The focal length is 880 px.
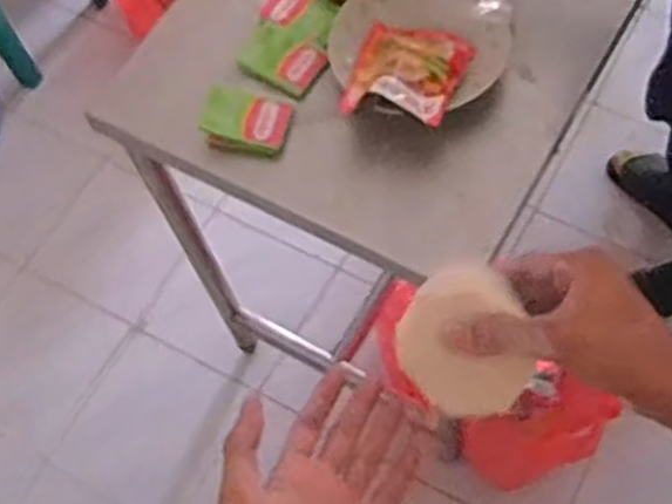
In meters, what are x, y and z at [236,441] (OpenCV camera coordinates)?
(-0.055, 0.104, 0.489)

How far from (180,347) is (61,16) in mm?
987

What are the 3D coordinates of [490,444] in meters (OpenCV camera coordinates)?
(0.271, 0.337, 1.534)

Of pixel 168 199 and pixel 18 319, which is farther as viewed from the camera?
pixel 18 319

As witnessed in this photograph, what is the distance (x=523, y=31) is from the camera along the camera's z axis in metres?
0.99

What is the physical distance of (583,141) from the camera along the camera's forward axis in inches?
73.39

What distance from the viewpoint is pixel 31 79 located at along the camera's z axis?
2.00 m

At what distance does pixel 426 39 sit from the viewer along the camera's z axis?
0.97 meters

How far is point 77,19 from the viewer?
219.1 cm

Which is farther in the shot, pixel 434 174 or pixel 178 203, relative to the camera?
pixel 178 203

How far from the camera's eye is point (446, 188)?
3.057 ft

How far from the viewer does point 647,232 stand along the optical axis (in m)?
1.82

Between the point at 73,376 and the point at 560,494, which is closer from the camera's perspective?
the point at 560,494

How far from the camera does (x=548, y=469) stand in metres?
1.52

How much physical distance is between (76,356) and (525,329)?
4.618 feet

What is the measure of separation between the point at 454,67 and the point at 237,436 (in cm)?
60.4

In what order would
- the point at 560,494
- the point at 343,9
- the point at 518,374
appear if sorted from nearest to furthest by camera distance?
the point at 518,374, the point at 343,9, the point at 560,494

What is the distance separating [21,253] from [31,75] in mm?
427

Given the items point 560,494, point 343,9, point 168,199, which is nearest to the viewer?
point 343,9

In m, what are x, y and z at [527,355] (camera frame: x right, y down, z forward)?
(0.109, 0.059, 0.500)

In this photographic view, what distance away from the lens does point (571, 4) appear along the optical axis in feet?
3.38

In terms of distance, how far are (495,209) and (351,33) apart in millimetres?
265

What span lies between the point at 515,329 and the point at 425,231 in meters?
0.42
